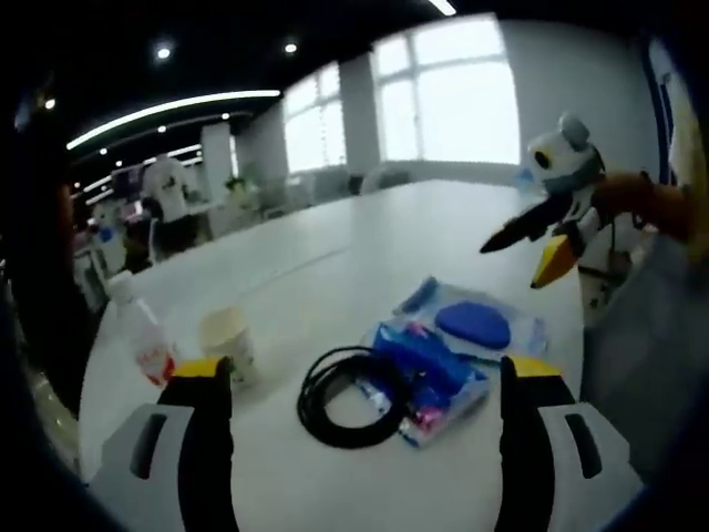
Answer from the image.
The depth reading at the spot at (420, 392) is 20 cm.
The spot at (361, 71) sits 244 cm from the camera.
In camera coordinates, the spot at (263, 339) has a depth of 31 cm.
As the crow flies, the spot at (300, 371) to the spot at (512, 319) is 29 cm.
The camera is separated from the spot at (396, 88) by 230 cm.
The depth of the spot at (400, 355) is 23 cm.
